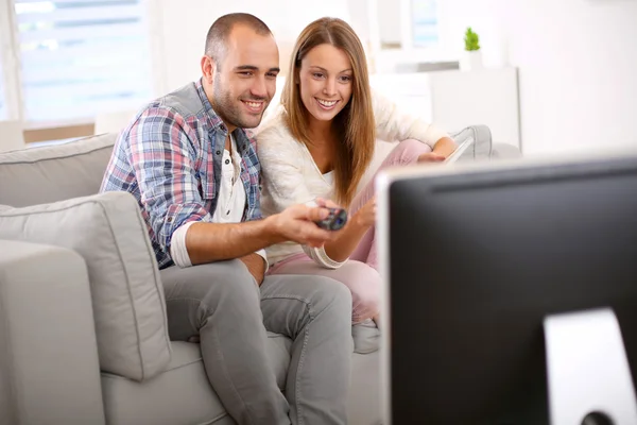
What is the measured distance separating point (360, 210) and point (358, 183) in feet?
1.72

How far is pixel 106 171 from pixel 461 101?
2.85m

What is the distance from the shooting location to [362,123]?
2402 millimetres

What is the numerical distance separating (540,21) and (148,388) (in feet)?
10.5

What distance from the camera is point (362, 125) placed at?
7.88 ft

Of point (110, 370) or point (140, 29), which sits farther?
point (140, 29)

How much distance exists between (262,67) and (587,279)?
141 cm

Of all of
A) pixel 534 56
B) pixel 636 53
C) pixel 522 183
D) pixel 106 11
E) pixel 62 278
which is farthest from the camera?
pixel 106 11

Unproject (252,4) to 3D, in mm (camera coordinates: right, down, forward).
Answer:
(-530, -1657, 7035)

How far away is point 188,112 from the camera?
211 cm

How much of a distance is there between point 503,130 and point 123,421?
130 inches

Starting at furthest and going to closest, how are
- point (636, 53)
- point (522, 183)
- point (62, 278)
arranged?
1. point (636, 53)
2. point (62, 278)
3. point (522, 183)

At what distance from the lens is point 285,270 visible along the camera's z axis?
224 cm

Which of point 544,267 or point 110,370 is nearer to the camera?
point 544,267

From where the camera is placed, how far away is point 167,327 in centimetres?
184

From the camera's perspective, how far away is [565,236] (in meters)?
0.90

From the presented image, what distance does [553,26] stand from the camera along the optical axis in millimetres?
4258

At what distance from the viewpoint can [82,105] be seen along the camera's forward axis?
661cm

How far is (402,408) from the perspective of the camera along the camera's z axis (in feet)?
2.91

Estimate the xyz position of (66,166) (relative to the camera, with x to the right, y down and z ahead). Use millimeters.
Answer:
(-672, -123, 2348)

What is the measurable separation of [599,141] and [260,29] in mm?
2318

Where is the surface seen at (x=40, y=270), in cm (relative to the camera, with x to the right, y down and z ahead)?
(-52, 11, 166)

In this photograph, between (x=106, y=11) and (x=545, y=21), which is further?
(x=106, y=11)
